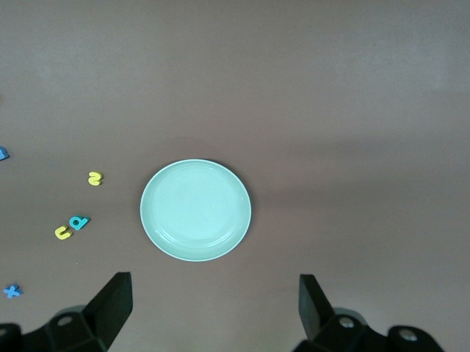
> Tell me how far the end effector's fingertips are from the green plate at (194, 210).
About 0.374 metres.
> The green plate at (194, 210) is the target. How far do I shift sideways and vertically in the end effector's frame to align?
Left: 0.064 metres and down: 0.044 metres.
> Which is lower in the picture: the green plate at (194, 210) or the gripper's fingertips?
The gripper's fingertips.
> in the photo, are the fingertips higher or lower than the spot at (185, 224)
Lower.
